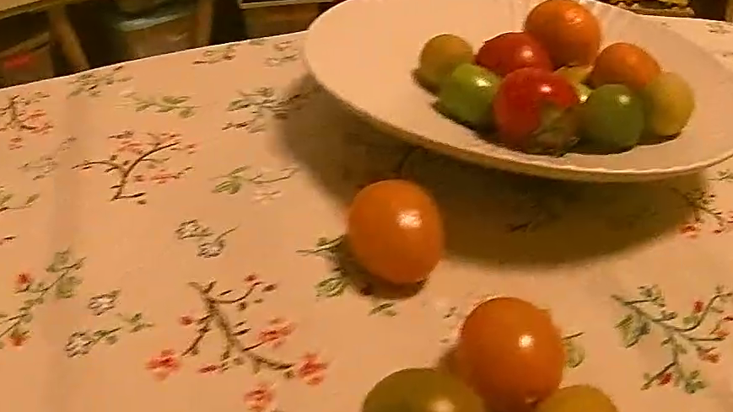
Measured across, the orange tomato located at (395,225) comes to 3cm.
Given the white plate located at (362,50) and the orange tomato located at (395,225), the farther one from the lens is the white plate.
